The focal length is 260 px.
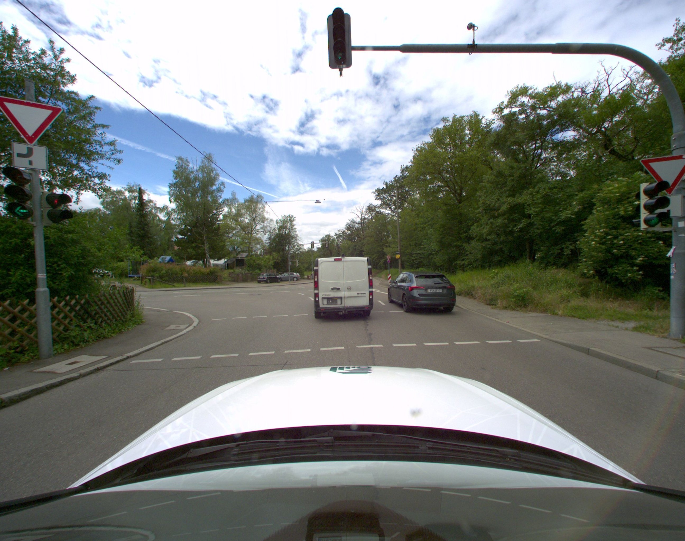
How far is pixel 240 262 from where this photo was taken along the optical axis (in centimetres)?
4108

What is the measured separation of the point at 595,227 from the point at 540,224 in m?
2.74

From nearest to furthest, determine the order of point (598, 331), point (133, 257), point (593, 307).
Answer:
point (598, 331) → point (133, 257) → point (593, 307)

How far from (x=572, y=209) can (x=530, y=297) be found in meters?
4.49

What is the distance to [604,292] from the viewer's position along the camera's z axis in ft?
29.9

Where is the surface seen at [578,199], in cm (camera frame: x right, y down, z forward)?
(894, -268, 993)

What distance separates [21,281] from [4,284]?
9.4 inches

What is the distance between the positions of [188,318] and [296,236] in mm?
50366

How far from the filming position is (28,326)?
14.6 feet

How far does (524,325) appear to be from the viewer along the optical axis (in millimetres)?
6644

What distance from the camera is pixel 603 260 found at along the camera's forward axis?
901 cm

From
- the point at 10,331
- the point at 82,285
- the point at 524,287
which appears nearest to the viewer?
the point at 10,331

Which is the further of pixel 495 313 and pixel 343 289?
pixel 495 313

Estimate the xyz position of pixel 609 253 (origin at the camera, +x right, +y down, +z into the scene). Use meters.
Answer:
(9.22, -0.55, 9.01)

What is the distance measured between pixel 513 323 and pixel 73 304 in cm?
1035

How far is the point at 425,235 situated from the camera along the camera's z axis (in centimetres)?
3133

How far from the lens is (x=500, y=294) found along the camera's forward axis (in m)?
9.66

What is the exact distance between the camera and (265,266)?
4390 centimetres

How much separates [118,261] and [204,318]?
3162 millimetres

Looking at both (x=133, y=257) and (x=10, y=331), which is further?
(x=133, y=257)

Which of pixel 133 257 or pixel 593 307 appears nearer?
pixel 133 257

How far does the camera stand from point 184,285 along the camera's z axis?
25469 mm

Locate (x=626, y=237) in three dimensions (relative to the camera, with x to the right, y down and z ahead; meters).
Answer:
(8.80, -0.99, 8.07)
